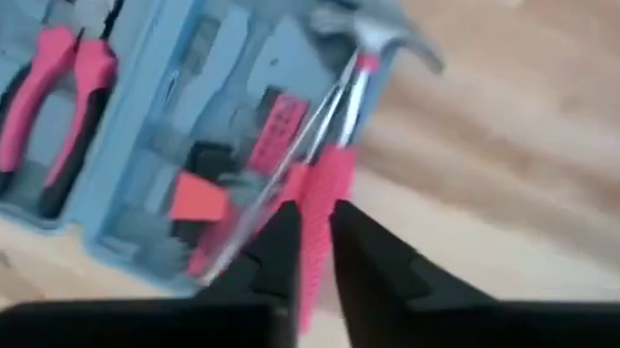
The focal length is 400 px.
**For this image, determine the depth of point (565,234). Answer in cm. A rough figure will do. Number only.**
26

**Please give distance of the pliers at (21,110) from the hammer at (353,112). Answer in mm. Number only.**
189

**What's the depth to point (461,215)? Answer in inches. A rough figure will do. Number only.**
10

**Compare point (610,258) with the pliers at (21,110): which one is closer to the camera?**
pliers at (21,110)

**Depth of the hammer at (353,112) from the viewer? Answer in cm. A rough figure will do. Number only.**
23

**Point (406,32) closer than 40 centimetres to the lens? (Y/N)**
Y

